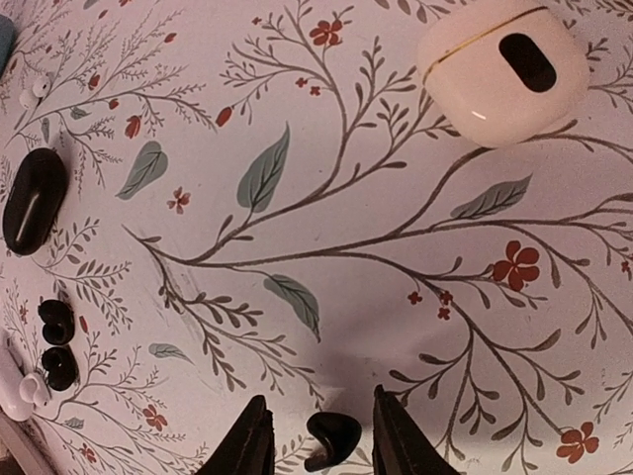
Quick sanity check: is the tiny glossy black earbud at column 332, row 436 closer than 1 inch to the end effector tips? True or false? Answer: True.
